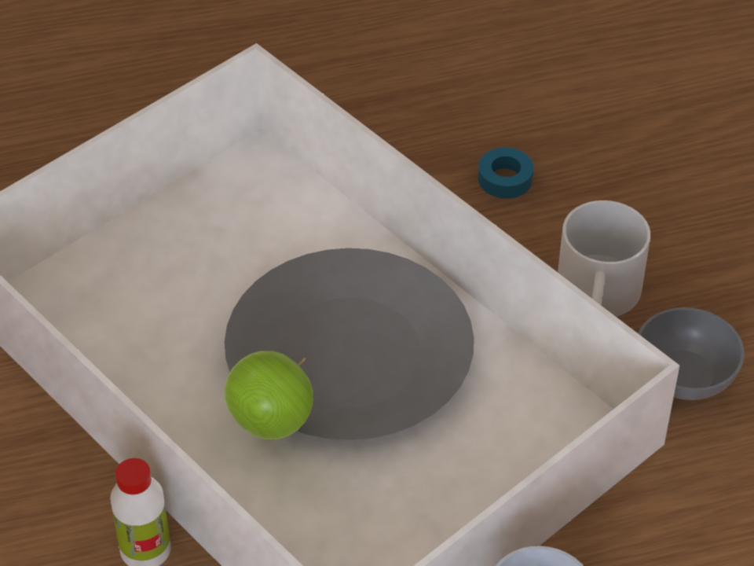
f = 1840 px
Is distance camera to the plate at x=359, y=338 smaller than 3.4 meters? Answer yes or no.
yes
How far is the point at x=565, y=241 from the plate at x=359, y=338 (meters)? Use a full sentence.
The segment joining the point at x=565, y=241 and the plate at x=359, y=338 has a length of 0.23 meters.
Can you estimate how far the point at x=741, y=61 is from the bowl at x=697, y=350 (meters)? Use a full sentence.
The real-world distance between the bowl at x=697, y=350 and the point at x=741, y=61 is approximately 0.45 meters.
